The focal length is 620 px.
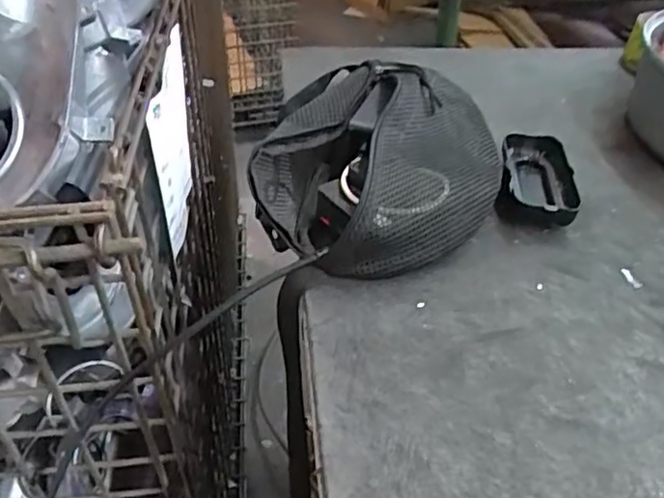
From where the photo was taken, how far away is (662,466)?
1.091 ft

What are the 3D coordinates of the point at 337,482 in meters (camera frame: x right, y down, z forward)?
(0.003, 0.119, 0.316)

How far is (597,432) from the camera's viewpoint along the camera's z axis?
13.67 inches

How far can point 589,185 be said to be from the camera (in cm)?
51.8

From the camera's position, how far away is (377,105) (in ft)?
1.599

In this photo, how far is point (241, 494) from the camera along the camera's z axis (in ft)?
3.366

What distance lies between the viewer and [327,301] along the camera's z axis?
0.409 m

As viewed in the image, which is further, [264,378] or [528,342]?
[264,378]

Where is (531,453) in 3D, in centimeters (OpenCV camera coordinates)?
(10.8, 11.1, 33.5)

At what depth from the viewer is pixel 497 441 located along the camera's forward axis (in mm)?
340

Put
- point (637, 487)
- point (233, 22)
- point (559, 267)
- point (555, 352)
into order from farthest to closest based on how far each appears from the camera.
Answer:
1. point (233, 22)
2. point (559, 267)
3. point (555, 352)
4. point (637, 487)

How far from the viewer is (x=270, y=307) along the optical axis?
59.83 inches

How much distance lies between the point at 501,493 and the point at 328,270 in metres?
0.176

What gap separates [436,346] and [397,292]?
5.0cm

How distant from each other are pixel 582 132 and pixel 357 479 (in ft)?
1.351

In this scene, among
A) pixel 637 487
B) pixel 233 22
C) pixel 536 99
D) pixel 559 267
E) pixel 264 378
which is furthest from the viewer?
pixel 233 22

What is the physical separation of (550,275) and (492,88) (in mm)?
279

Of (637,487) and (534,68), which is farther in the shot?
(534,68)

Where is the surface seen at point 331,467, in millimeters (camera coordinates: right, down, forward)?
(0, 114, 323)

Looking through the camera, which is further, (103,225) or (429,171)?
(429,171)

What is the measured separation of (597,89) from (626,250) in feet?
0.811

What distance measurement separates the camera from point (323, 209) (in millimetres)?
459

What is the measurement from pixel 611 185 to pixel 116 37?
0.411 m
